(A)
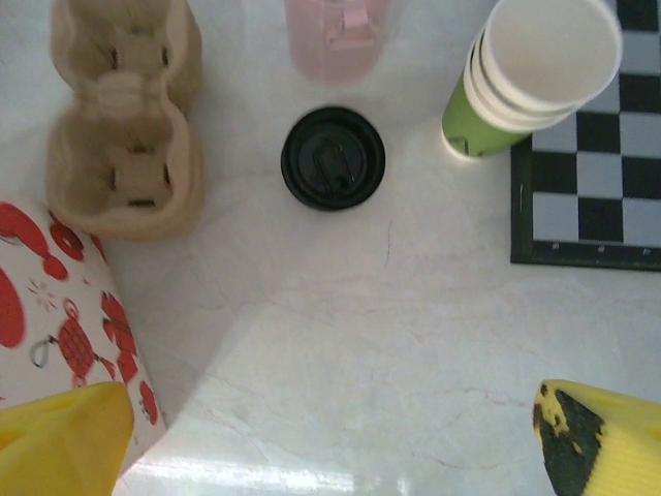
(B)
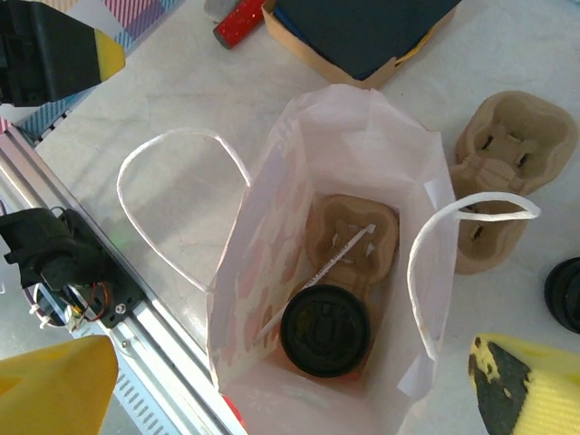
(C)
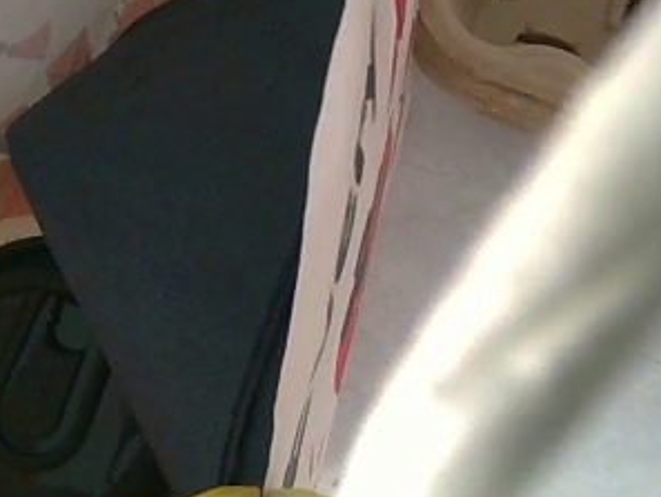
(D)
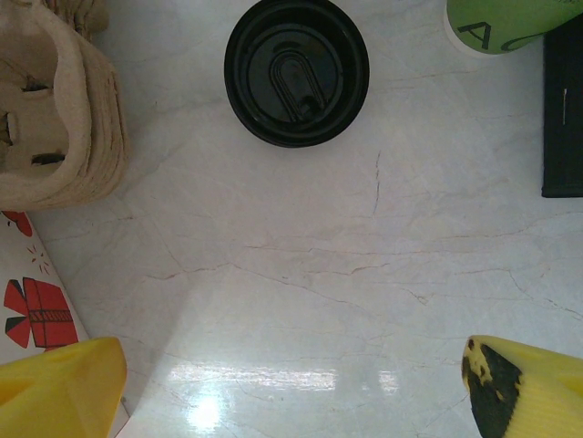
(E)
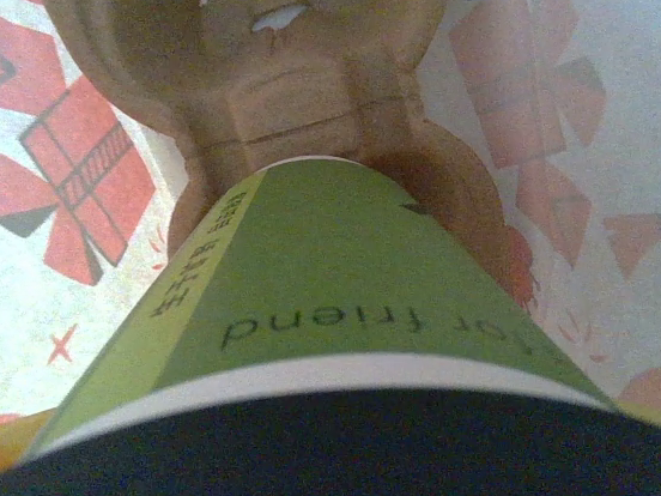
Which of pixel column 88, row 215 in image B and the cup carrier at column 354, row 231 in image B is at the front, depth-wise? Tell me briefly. the cup carrier at column 354, row 231 in image B
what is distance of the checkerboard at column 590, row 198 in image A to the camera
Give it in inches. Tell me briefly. 13.9 inches or so.
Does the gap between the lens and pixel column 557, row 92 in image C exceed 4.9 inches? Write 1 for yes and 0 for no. 1
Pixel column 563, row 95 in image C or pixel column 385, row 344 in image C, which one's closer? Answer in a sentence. I'd say pixel column 563, row 95 in image C.
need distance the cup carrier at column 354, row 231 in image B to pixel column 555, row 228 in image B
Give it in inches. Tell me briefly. 9.8 inches or so.
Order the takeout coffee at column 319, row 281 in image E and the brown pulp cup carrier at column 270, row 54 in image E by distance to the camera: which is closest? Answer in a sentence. I'd say the takeout coffee.
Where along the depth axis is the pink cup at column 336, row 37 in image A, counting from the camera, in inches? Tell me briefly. Depth: 13.0 inches.
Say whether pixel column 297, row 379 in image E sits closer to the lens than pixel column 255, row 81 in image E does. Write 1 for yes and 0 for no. 1
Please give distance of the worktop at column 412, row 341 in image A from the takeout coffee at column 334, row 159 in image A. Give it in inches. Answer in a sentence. It's about 7.1 inches.
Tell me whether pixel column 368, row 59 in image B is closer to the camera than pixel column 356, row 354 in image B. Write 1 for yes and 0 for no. 0
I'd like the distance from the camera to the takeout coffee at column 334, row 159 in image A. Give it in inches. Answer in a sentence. It's about 14.4 inches away.
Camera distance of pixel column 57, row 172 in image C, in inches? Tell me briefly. 7.8 inches from the camera.
